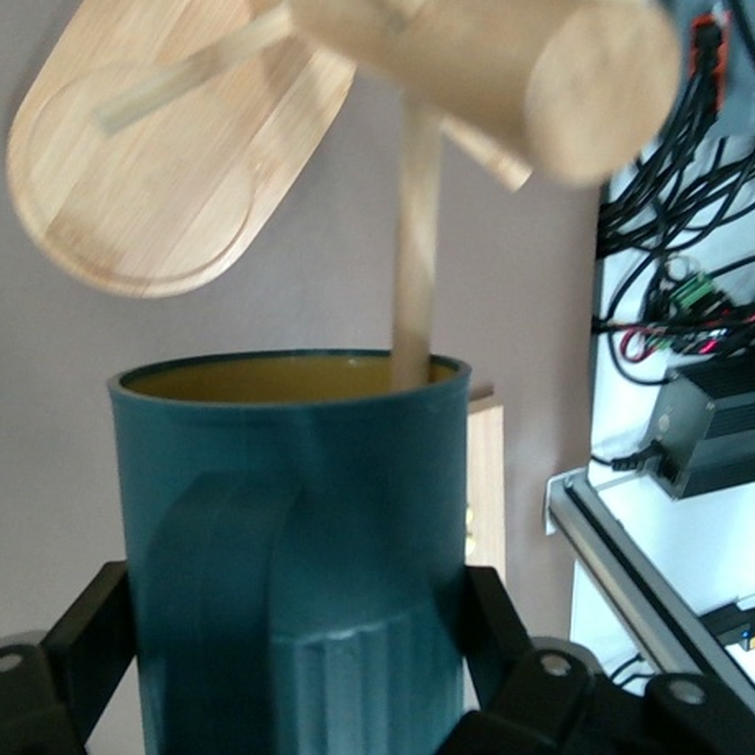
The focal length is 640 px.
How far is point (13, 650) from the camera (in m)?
0.110
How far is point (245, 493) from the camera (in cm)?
9.9
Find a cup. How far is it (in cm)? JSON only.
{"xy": [292, 493], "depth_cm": 9.9}
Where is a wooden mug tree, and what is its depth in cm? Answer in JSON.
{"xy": [168, 179], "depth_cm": 34.9}
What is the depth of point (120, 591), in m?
0.140
